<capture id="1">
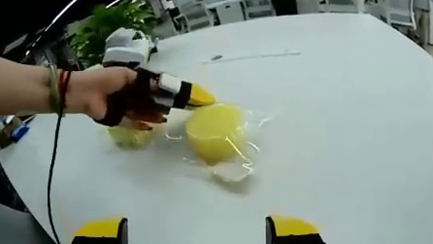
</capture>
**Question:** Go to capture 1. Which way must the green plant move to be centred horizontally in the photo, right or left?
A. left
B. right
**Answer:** B

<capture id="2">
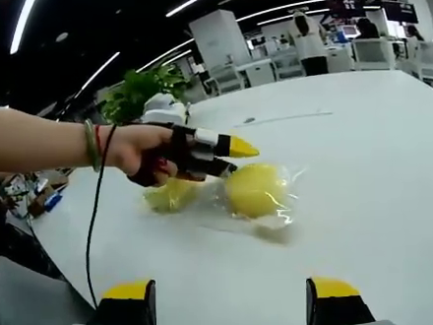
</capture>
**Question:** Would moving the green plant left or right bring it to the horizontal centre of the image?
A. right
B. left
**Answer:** A

